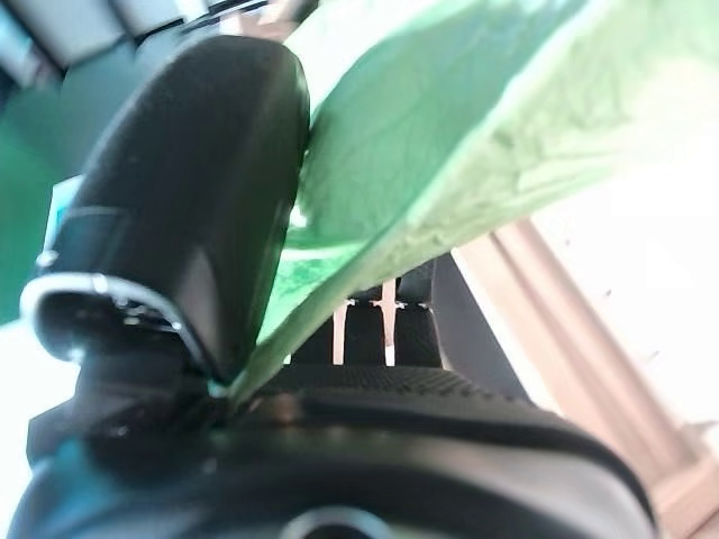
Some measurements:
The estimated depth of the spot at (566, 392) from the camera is 12.6 inches.
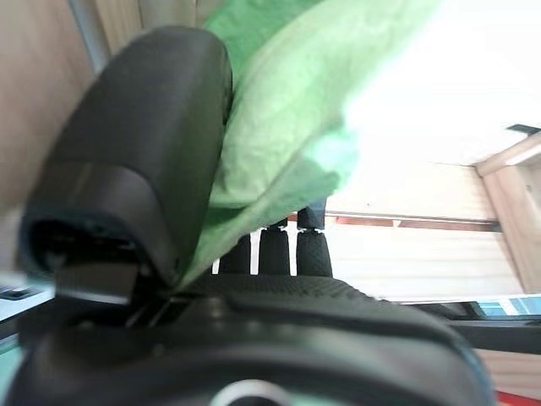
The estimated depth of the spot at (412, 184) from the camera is 10.2 inches.
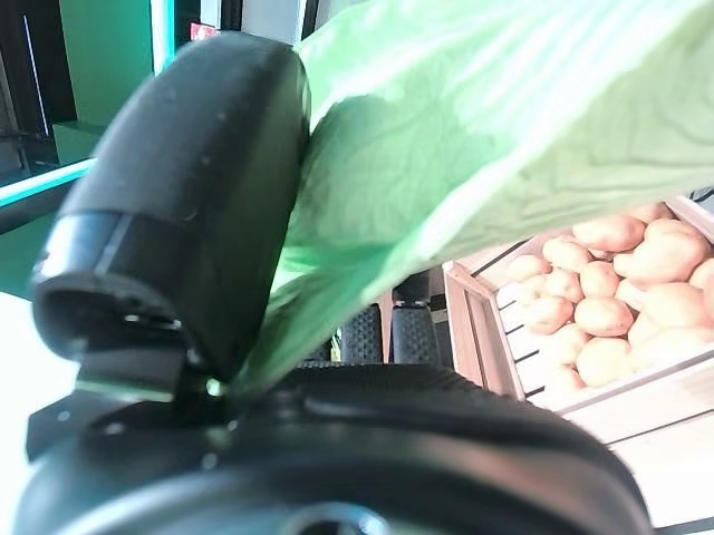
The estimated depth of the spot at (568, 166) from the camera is 3.1 inches.
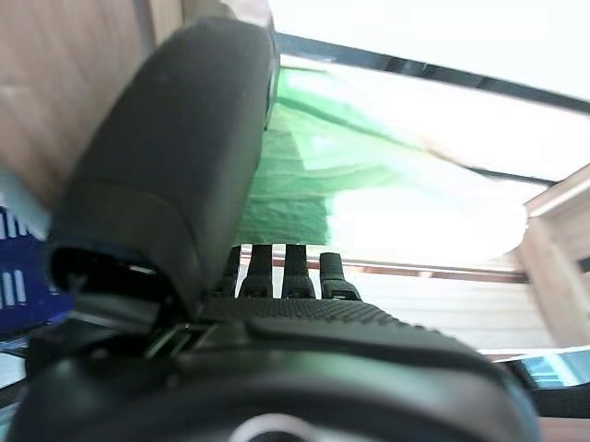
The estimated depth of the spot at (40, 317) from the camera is 17.7 inches.
